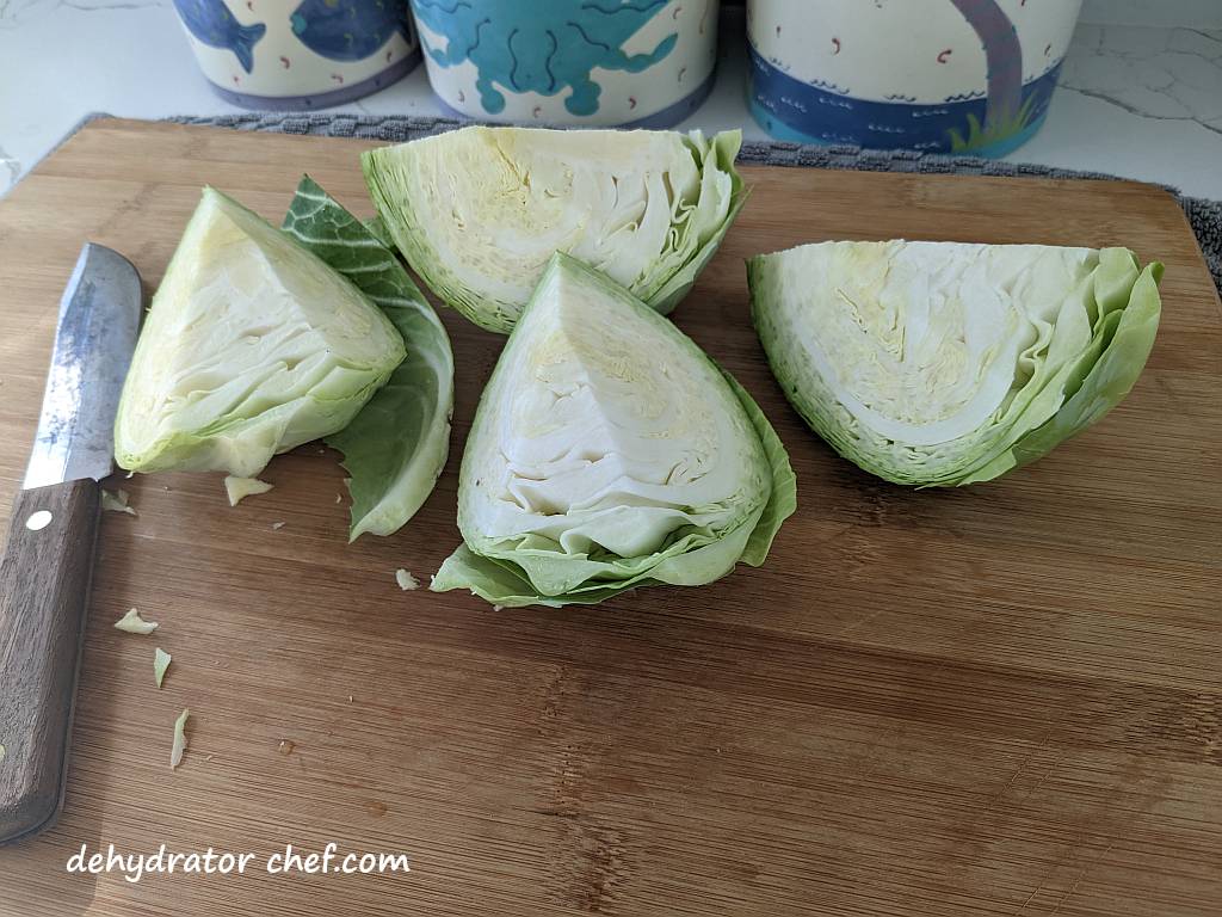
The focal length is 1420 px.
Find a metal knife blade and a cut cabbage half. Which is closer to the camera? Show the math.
Metal knife blade: at (86, 369), depth: about 53.3 cm
Cut cabbage half: at (954, 348), depth: about 48.4 cm
Compare the depths: 48.4 < 53.3
Answer: cut cabbage half
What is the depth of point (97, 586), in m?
0.49
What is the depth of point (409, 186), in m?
0.55
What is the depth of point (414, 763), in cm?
45.0
